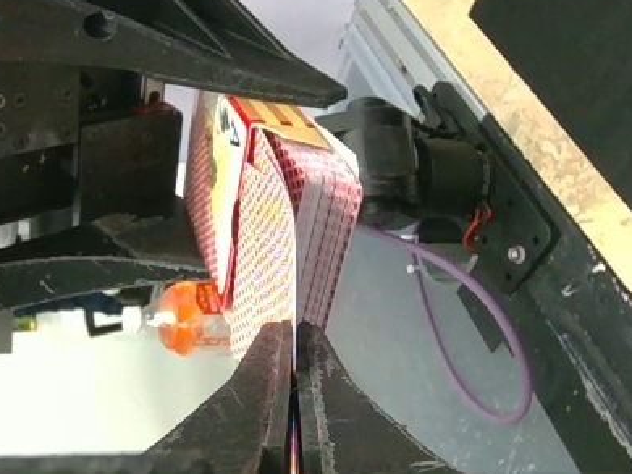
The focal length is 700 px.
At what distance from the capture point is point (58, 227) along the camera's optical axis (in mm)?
277

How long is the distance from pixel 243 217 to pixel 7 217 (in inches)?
4.11

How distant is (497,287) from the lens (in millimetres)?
553

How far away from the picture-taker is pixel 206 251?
0.253 meters

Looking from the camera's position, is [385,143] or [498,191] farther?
[498,191]

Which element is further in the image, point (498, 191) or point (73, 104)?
point (498, 191)

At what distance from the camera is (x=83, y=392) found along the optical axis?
2.704 meters

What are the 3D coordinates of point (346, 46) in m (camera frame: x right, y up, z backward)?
(0.034, 0.216, -0.801)

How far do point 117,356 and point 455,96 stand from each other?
2511mm

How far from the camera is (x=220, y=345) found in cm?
90.4

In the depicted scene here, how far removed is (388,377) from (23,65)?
53.5 centimetres

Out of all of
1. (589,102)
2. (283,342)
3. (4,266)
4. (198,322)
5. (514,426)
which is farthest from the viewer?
(198,322)

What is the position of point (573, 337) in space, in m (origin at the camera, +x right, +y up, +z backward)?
(0.178, -0.070, -0.490)

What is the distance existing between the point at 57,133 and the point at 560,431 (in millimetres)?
401

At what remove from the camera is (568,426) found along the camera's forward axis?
48.9 cm

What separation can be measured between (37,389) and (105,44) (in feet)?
8.941

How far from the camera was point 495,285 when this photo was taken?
0.563 meters

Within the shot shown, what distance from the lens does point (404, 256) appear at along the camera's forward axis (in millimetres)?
672

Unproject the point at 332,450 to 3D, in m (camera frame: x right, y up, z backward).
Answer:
(0.002, -0.024, -0.079)

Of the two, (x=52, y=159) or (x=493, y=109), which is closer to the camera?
(x=52, y=159)

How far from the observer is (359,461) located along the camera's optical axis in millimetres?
76

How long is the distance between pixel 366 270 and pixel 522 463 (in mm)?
270

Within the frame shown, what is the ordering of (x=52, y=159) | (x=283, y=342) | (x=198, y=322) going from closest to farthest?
(x=283, y=342) → (x=52, y=159) → (x=198, y=322)
